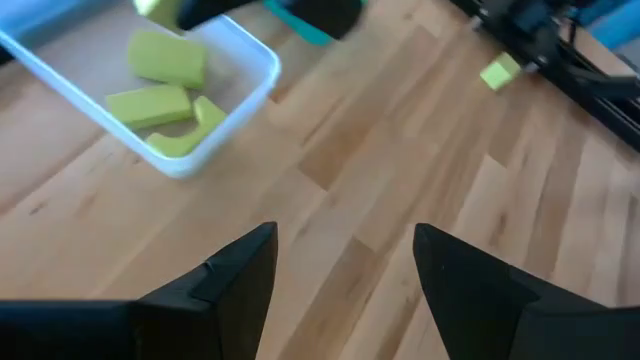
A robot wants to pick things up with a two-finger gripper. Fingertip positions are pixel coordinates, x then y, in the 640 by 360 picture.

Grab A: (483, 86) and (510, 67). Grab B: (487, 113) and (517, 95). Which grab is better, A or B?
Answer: A

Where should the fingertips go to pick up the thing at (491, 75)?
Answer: [[491, 59], [501, 91]]

